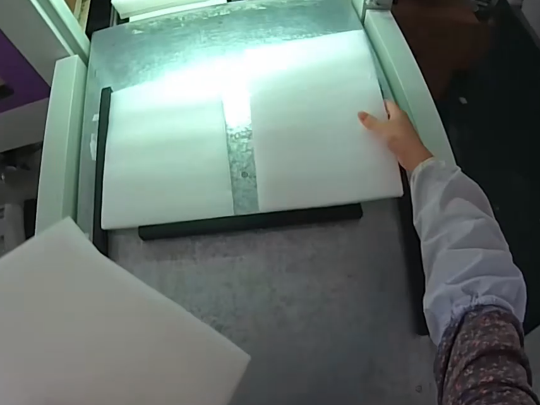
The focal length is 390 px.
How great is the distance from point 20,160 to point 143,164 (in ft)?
2.967

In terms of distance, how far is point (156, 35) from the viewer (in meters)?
0.831

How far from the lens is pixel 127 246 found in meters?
0.639

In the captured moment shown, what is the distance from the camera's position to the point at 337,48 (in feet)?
2.153

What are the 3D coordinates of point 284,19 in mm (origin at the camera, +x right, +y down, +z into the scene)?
(53, -417, 827)

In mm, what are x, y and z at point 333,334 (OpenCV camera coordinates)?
(107, 204, 591)

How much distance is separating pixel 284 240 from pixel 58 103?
0.549 meters

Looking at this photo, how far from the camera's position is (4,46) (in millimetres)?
673

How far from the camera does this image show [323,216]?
0.656 meters

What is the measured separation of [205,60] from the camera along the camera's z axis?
0.777 metres

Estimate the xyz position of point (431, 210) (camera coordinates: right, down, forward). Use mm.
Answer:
(193, 5, 432)

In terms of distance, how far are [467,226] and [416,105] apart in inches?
15.92

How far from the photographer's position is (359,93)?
0.616 meters

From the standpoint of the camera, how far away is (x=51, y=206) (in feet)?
2.140

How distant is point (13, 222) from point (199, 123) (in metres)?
1.300

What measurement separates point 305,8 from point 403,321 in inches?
27.18

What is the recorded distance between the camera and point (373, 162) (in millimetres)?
583
